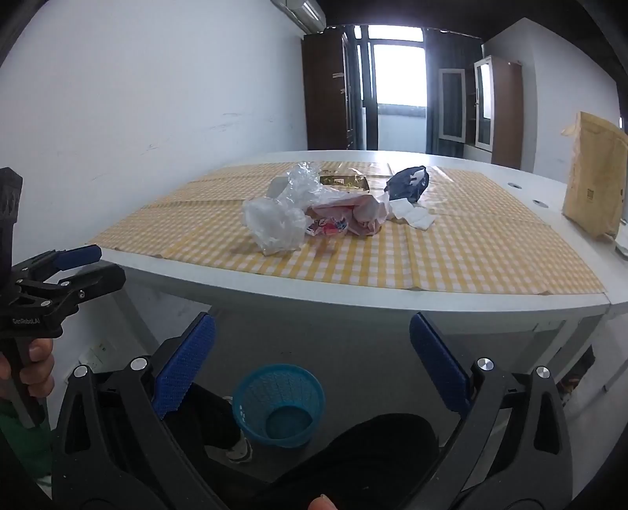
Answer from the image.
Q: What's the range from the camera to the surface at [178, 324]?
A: 95.4 centimetres, roughly.
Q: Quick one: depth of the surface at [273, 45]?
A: It's roughly 143.2 centimetres from the lens.
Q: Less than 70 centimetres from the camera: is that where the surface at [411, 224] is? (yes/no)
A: Yes
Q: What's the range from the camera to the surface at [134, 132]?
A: The depth is 61.5 centimetres.
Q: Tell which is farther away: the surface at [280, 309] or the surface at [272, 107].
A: The surface at [272, 107] is farther.
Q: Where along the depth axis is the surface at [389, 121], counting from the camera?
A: Roughly 326.5 centimetres from the viewpoint.
